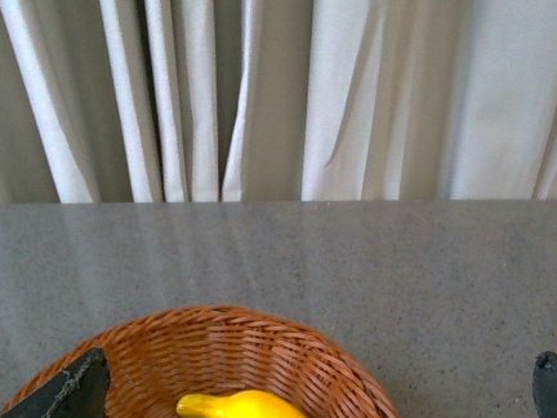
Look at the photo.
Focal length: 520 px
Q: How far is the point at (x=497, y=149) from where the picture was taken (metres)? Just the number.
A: 0.60
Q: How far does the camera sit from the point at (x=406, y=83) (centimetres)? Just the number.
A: 57
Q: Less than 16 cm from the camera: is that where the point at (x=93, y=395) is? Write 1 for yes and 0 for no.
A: 1
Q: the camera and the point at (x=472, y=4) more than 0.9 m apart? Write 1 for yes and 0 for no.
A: 0
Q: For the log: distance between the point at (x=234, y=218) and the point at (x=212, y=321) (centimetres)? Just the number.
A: 27
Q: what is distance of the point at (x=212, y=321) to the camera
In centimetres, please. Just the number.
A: 36
